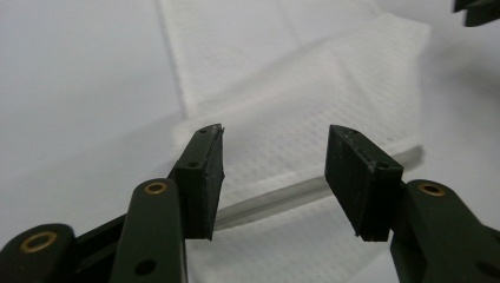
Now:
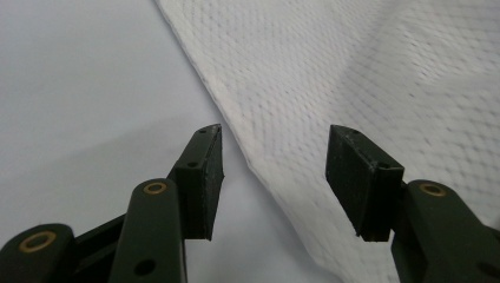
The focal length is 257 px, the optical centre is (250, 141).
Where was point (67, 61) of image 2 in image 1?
[167, 69]
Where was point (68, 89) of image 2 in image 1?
[169, 83]
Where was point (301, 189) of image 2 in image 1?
[309, 144]
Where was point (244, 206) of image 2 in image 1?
[272, 152]
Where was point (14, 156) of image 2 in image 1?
[145, 118]
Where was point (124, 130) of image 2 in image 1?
[200, 106]
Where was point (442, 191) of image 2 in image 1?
on the gripper
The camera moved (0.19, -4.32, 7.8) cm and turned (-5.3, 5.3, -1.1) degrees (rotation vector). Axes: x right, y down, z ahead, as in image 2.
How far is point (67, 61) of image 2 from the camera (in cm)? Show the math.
In image 1: (167, 69)
Lens distortion: small
Without the rotation = (167, 69) rotated by (5.3, -5.3, 1.1) degrees = (138, 38)
Disparity in x = 138 - 67 = 71 px
Pixels from centre = 138 - 250 = -112 px
Depth = (focal length * move right - pixels from centre * move ahead) / disparity = (257 * 0.19 - (-112) * 7.8) / 71 = (48.83 - (-873.6)) / 71 = 922.43 / 71 = 13.0 cm
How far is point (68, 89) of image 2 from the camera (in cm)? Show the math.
In image 1: (169, 83)
Lens distortion: small
Without the rotation = (169, 83) rotated by (5.3, -5.3, 1.1) degrees = (141, 53)
Disparity in x = 141 - 68 = 73 px
Pixels from centre = 141 - 250 = -109 px
Depth = (focal length * move right - pixels from centre * move ahead) / disparity = (257 * 0.19 - (-109) * 7.8) / 73 = (48.83 - (-850.2)) / 73 = 899.03 / 73 = 12.3 cm
